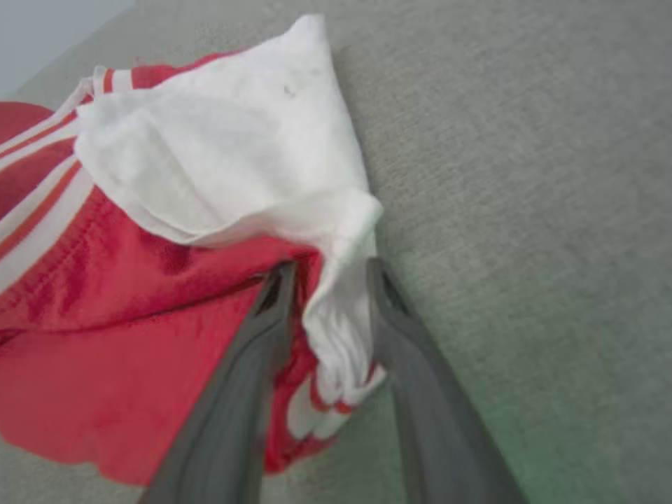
lens-to-pixel (587, 46) distance: 12 centimeters.
point-to-point distance pixel (134, 254)–pixel (110, 171): 3 centimeters.
estimated depth of pixel (452, 219): 11 centimeters.
distance between pixel (278, 158) and pixel (587, 46): 12 centimeters.
straight-line distance pixel (587, 264) to pixel (452, 219): 4 centimeters.
range to pixel (134, 254): 11 centimeters.
pixel (278, 158) depth from viewpoint: 12 centimeters.
distance camera to pixel (110, 171): 11 centimeters.
